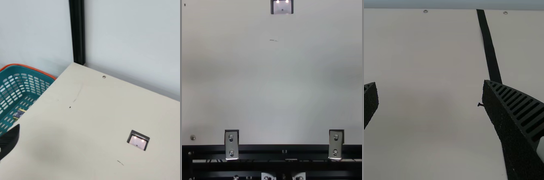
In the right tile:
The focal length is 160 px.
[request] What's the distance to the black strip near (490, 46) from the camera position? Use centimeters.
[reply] 42.0 cm.
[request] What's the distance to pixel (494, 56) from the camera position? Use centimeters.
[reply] 39.8 cm.
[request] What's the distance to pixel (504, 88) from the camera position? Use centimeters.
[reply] 10.5 cm.
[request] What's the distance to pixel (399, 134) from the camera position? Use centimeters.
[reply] 26.9 cm.
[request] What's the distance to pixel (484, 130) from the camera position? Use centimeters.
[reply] 28.5 cm.
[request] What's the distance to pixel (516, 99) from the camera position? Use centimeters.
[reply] 9.5 cm.
